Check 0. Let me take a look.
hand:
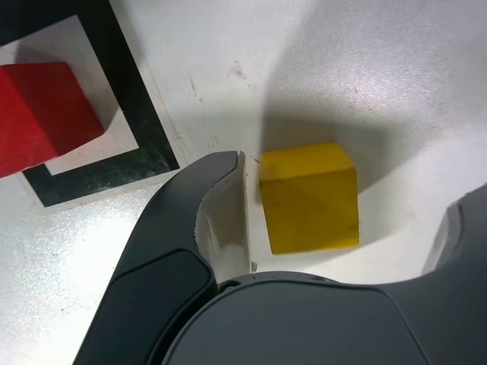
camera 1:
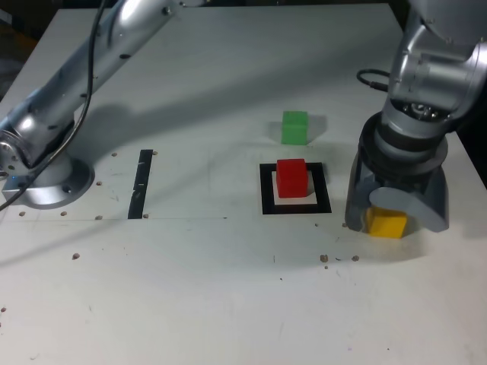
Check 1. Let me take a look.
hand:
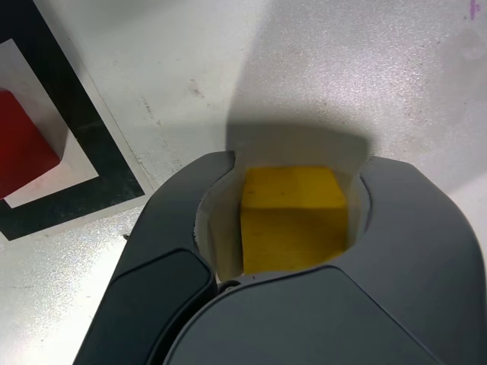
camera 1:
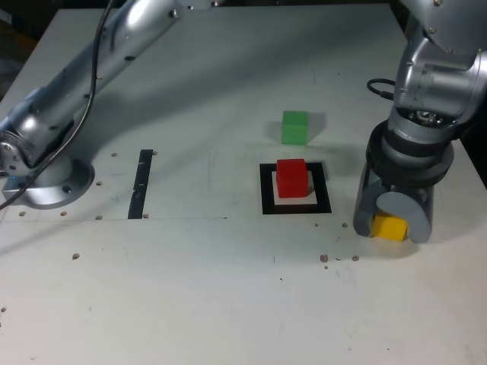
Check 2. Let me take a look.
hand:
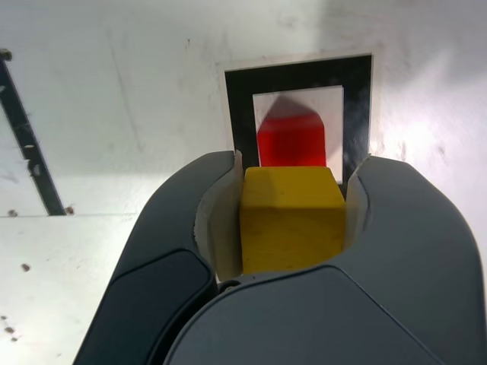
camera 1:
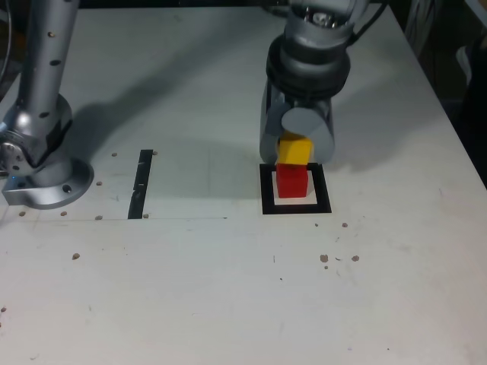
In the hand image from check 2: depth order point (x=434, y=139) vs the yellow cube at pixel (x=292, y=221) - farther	point (x=434, y=139)
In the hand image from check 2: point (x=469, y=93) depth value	19 cm
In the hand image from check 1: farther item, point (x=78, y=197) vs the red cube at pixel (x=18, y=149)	point (x=78, y=197)
